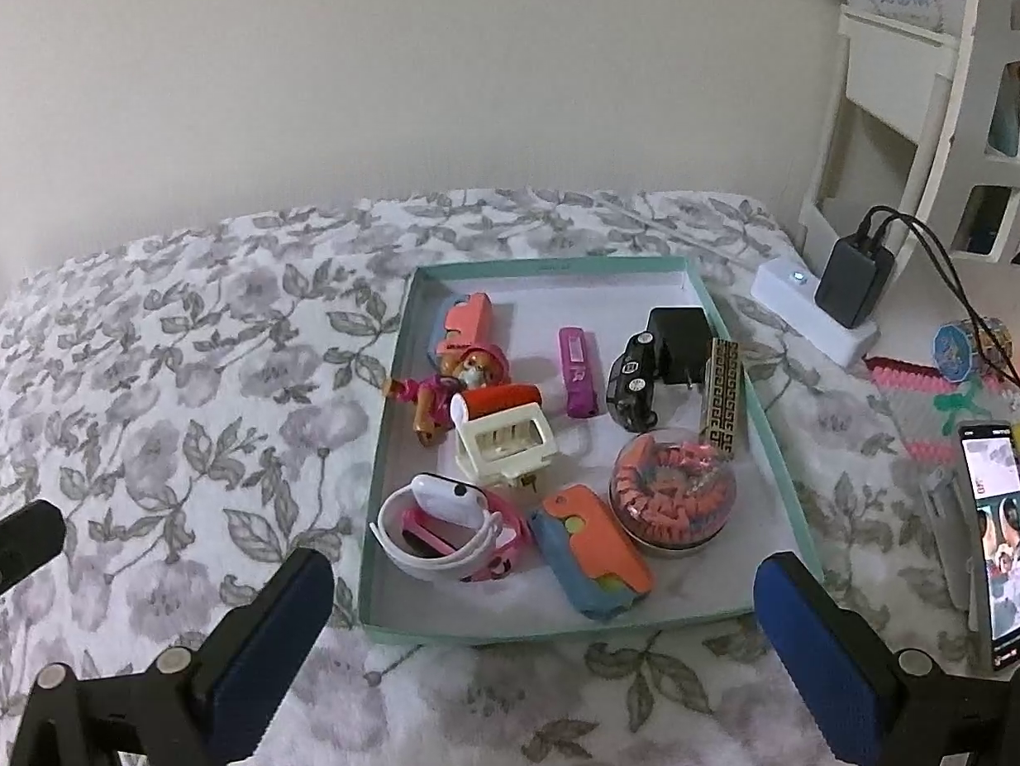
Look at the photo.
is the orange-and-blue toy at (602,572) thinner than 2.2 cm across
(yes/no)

no

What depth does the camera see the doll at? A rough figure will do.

31 cm

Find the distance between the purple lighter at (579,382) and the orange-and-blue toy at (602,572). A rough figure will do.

14 cm

